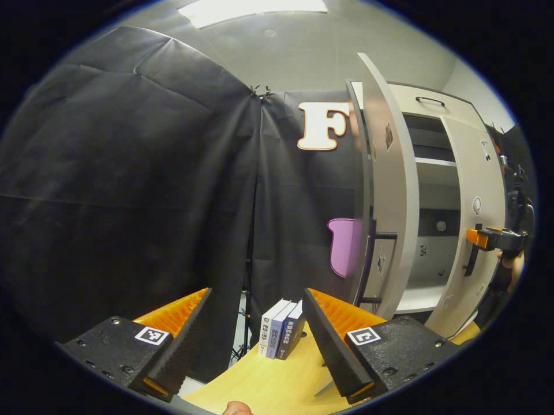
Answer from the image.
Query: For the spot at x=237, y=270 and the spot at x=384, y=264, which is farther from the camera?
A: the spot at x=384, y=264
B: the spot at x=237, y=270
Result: B
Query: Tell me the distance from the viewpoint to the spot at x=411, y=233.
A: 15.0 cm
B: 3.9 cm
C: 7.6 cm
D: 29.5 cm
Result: A
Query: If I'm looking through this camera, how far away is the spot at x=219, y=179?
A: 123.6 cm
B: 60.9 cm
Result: B
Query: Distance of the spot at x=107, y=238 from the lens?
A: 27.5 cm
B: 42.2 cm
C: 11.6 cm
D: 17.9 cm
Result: A
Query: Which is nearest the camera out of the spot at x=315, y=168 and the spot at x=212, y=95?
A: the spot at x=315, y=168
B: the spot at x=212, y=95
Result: B
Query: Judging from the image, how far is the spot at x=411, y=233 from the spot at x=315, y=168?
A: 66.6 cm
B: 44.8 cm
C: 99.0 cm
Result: A
